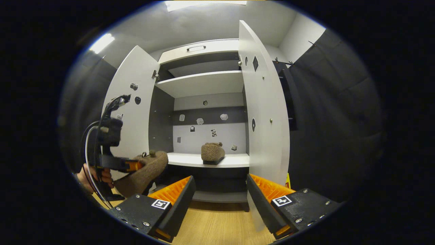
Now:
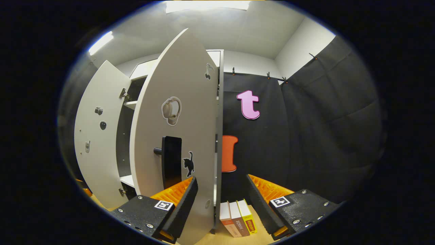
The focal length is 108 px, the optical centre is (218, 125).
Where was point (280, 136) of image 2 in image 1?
[295, 111]
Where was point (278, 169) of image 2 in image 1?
[297, 141]
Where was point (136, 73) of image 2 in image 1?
[162, 59]
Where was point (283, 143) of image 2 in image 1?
[299, 117]
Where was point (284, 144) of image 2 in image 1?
[299, 118]
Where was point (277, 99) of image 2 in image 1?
[287, 79]
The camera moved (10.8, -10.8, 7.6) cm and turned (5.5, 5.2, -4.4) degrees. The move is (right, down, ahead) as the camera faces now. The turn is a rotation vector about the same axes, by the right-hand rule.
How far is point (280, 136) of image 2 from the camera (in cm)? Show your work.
Same point in image 1: (295, 111)
Lens distortion: too large to triangulate
Depth: about 71.1 cm
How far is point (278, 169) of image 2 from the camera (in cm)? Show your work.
Same point in image 1: (297, 141)
Lens distortion: too large to triangulate
Depth: about 64.1 cm
